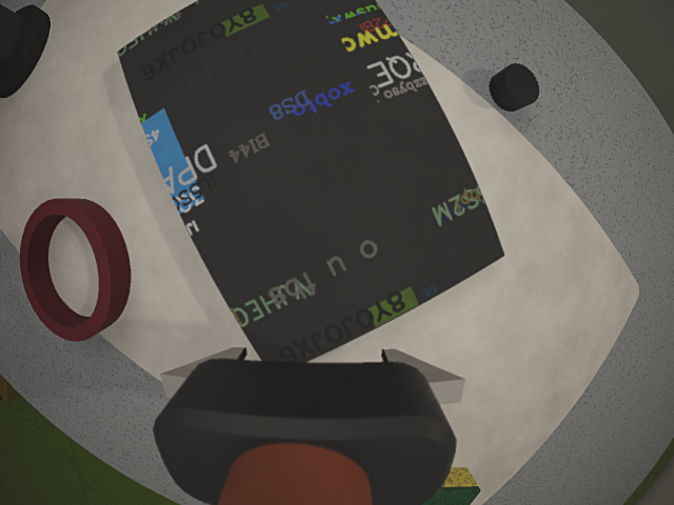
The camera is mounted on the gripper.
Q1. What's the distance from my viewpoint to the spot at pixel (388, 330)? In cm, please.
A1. approximately 19.3 cm

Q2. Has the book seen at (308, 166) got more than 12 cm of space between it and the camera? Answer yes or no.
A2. yes

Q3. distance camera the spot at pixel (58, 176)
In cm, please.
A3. approximately 16.3 cm

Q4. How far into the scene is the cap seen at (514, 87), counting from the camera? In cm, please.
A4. approximately 15.7 cm

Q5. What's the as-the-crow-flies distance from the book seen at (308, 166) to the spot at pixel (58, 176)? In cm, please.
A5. approximately 19.1 cm

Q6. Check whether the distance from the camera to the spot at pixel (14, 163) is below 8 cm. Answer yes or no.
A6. no

